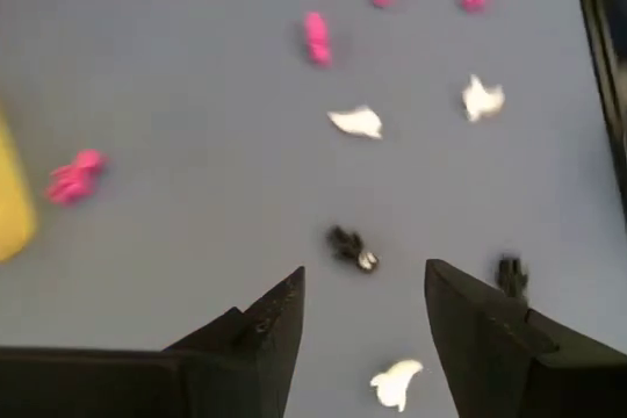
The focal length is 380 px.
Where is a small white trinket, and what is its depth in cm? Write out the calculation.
Pixel: (358, 121)
Opposite edges: (333, 122), (381, 122)
Apparent span = 381 − 333 = 48 px
Actual span ≈ 3.1 cm
Distance = focal length × actual span / apparent span = 380 × 3.1 / 48 = 24.5 cm
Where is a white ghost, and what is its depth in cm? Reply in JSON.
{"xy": [484, 99], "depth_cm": 27.0}
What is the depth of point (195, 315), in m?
0.203
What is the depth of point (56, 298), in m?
0.194
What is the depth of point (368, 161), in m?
0.249
